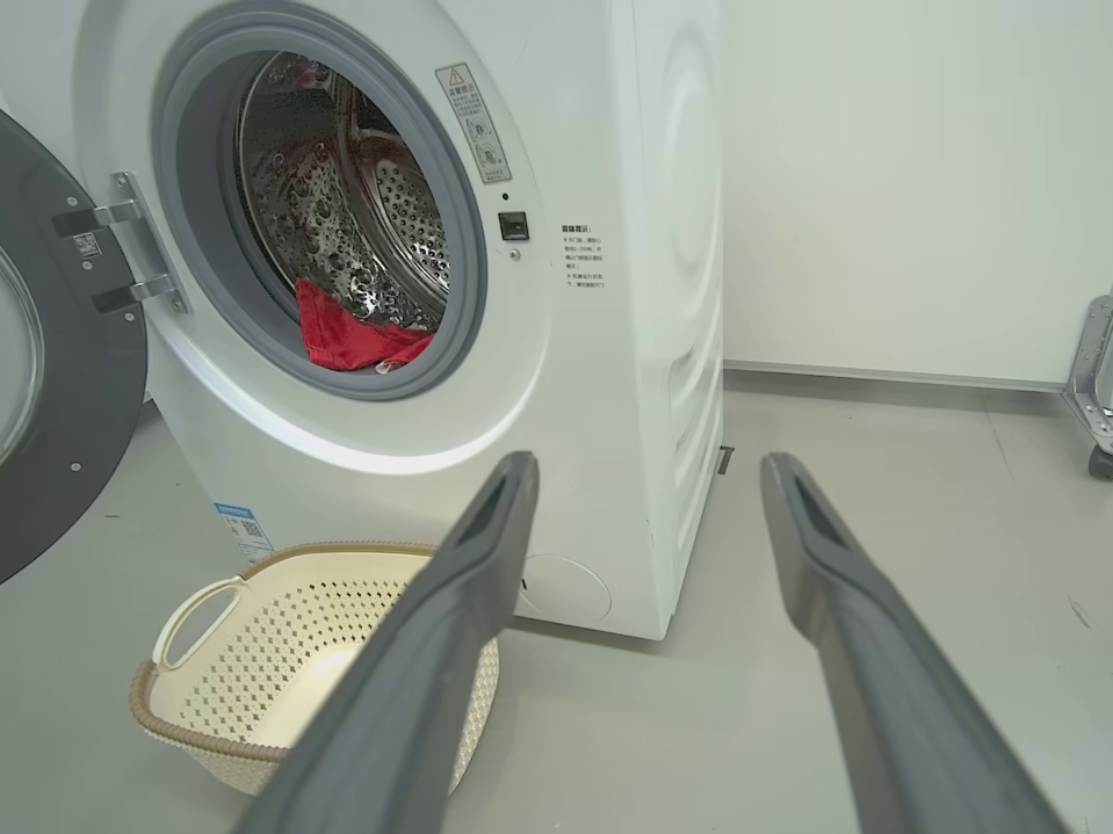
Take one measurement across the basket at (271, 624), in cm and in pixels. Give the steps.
True size ≈ 23.6 cm
Edges: (183, 748), (329, 545)
Apparent size = √((329 - 183)² + (748 - 545)²) = 250 px
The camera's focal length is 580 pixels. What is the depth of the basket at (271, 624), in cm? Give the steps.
Depth = focal length · true size / apparent size = 580 · 23.6 / 250 = 54.8 cm
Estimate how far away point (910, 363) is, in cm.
98.3
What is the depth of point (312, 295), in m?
0.622
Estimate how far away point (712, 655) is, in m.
0.642
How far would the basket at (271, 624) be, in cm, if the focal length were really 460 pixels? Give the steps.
Depth = focal length · true size / apparent size = 460 · 23.6 / 250 = 43.4 cm
